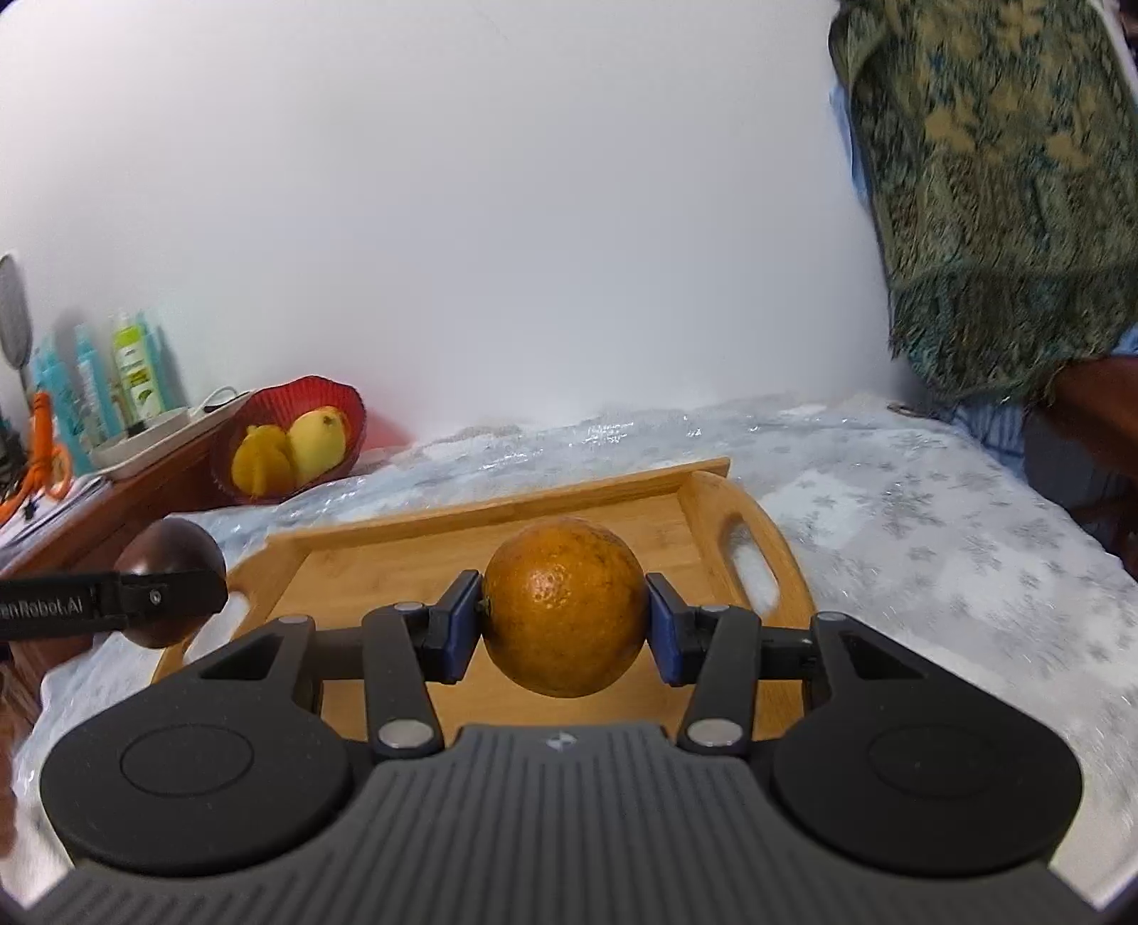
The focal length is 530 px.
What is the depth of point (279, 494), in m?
0.546
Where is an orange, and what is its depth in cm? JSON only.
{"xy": [562, 585], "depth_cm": 11.5}
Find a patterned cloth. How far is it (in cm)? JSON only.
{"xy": [981, 294], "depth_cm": 44.0}
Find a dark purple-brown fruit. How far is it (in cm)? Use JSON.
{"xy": [171, 544], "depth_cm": 18.1}
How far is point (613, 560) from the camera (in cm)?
12.2
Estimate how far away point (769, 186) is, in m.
0.568
